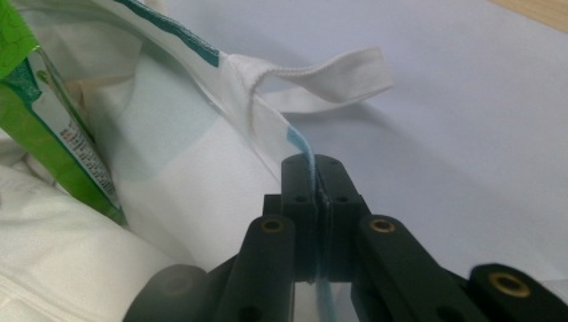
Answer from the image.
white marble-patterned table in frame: False.
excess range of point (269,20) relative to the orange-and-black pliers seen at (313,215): Orange-and-black pliers not found.
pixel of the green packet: (47,114)
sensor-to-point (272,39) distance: 264 millimeters.
